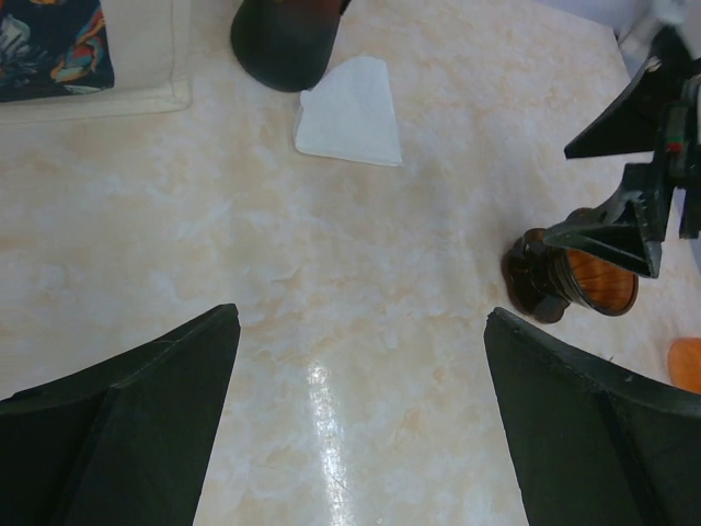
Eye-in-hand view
Q: Pulling the amber dripper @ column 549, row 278 toward the side edge of the photo it's farthest from: left or right?
A: left
Q: If the hand sits mid-frame, which side of it, right or left, has more room to spare because of the canvas tote bag @ column 79, row 59?
A: right
